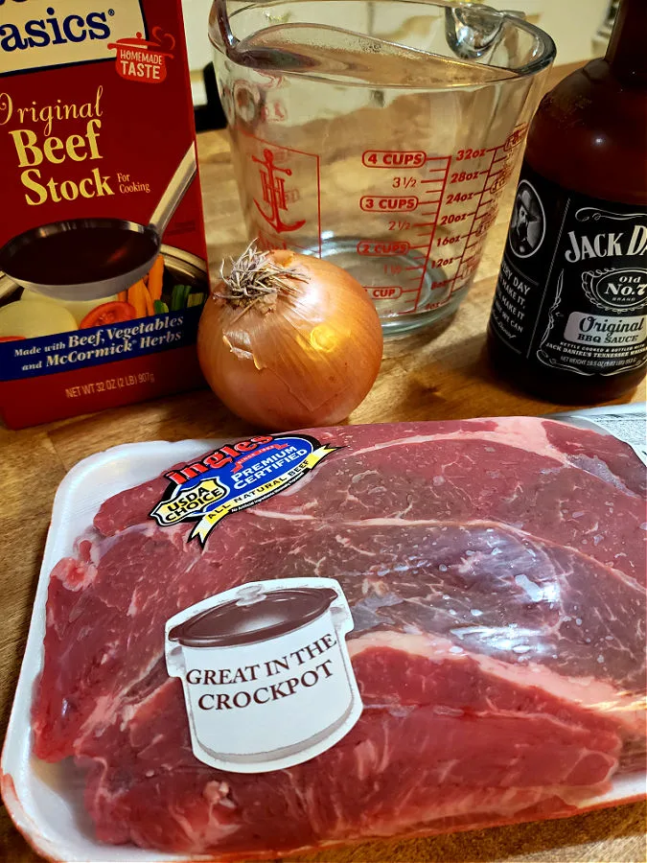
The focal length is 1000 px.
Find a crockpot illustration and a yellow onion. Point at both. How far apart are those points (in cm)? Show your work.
Crockpot illustration: pixel (265, 672), depth ~ 33.4 cm
Yellow onion: pixel (289, 340), depth ~ 42.3 cm
Offset in the image plane ~ 11.9 cm
Depth offset = 42.3 - 33.4 = 8.9 cm
Straight-line distance = sqrt(offset in the image plane**2 + depth offset**2) = sqrt(11.9**2 + 8.9**2) = 14.9 cm
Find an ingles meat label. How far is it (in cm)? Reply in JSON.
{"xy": [235, 478], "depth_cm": 39.1}
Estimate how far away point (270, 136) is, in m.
0.47
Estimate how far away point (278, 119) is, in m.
0.47
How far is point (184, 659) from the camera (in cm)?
33.9
